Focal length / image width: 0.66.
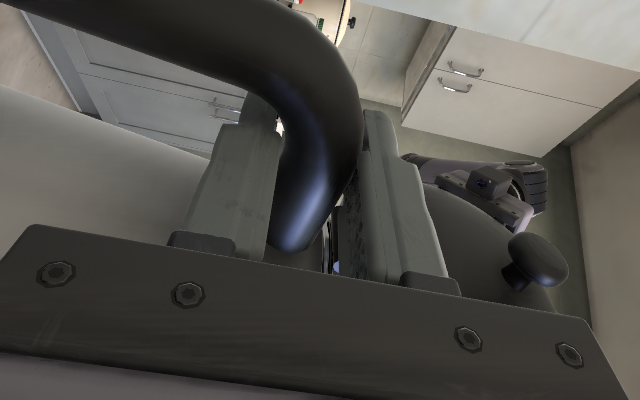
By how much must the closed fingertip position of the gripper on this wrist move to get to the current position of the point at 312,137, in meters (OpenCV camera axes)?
(0.000, 0.007, -0.036)

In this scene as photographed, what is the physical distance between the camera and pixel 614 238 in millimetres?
2018

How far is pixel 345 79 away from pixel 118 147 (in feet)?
0.280

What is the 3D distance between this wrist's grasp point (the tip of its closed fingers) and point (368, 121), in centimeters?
2.3

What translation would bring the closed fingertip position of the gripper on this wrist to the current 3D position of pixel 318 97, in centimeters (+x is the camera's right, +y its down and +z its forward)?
(0.2, -0.2, -4.3)

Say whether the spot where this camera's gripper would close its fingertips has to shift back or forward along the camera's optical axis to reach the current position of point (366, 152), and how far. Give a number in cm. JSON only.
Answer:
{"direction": "back", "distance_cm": 2.8}

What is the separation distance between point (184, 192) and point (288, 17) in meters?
0.069

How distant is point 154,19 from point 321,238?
0.297 ft

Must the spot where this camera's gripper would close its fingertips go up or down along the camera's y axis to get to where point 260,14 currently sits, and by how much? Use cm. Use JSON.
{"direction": "up", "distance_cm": 2.0}

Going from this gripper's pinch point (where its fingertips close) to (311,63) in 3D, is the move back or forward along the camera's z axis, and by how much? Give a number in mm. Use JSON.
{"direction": "back", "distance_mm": 47}

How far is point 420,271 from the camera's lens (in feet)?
0.292

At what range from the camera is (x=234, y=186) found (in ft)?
0.313

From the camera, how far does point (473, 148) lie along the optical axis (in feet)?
7.792

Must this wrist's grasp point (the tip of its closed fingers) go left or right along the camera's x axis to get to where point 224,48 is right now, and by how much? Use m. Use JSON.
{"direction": "left", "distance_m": 0.020}

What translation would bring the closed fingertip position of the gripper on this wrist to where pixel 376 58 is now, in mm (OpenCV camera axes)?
(284, -681, 1964)

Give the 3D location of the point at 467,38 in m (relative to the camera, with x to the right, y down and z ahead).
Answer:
(0.529, -0.579, 1.523)

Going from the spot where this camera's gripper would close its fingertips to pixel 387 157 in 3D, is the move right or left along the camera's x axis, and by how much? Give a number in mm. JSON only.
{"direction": "right", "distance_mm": 21}

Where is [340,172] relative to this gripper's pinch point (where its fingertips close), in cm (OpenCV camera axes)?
(0.8, 1.6, -2.7)

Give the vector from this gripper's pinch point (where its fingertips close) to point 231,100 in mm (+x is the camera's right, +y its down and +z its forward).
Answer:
(-342, -363, 1498)

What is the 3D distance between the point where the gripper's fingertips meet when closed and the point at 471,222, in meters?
0.089
